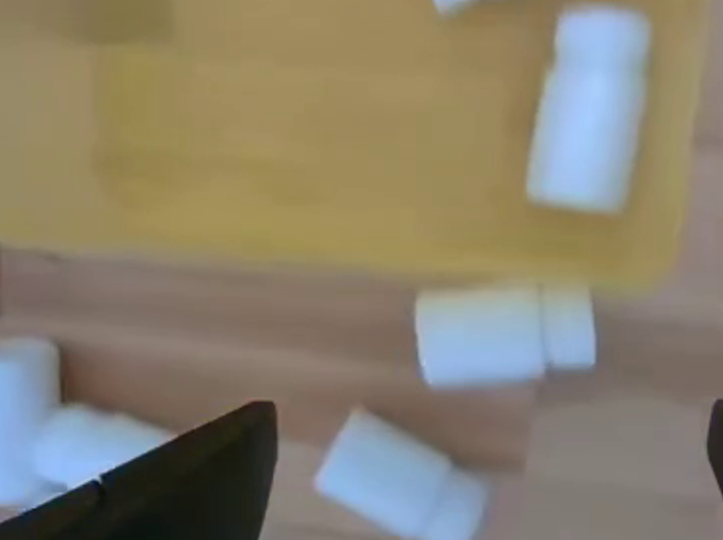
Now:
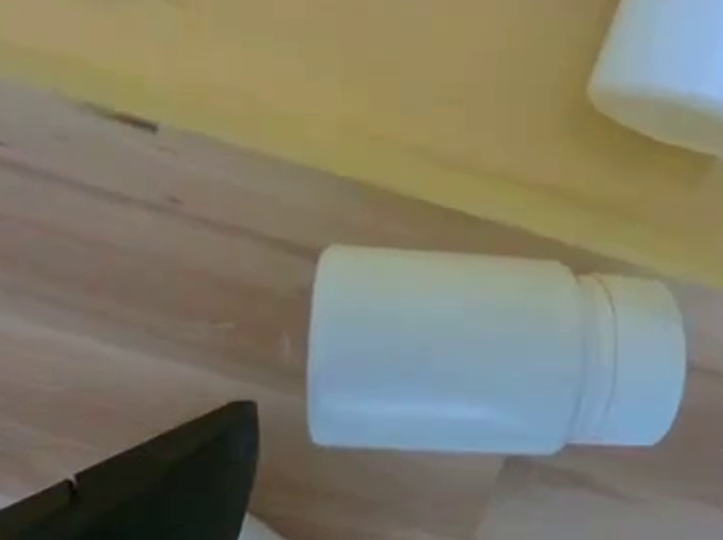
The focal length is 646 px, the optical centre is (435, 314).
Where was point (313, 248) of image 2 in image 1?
[414, 296]
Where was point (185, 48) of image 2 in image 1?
[342, 219]
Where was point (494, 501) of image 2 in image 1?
[536, 414]
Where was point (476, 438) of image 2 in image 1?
[501, 372]
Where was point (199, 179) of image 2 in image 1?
[358, 276]
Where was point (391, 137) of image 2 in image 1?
[443, 238]
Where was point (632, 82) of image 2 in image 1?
[538, 201]
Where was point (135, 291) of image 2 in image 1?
[338, 335]
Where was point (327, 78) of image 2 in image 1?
[408, 217]
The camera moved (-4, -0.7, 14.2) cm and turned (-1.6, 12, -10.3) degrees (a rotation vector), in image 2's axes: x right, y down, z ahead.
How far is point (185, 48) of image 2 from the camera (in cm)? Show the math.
In image 1: (342, 219)
Lens distortion: small
With the camera's turn undone = (342, 219) rotated by (1.6, -12, 10.3) degrees = (219, 167)
Disparity in y = 167 - 48 = 119 px
Pixels from centre = 167 - 314 = -147 px
Depth = (focal length * move down - pixels from centre * move ahead) / disparity = (646 * (-0.7) - (-147) * 14.2) / 119 = (-452.2 - (-2087.4)) / 119 = 1635.2 / 119 = 13.7 cm
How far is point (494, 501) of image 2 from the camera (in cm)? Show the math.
In image 1: (536, 414)
Lens distortion: small
With the camera's turn undone = (536, 414) rotated by (1.6, -12, 10.3) degrees = (383, 399)
Disparity in x = 383 - 494 = -111 px
Pixels from centre = 383 - 435 = -52 px
Depth = (focal length * move right - pixels from centre * move ahead) / disparity = (646 * (-4) - (-52) * 14.2) / (-111) = (-2584 - (-738.4)) / (-111) = -1845.6 / (-111) = 16.6 cm
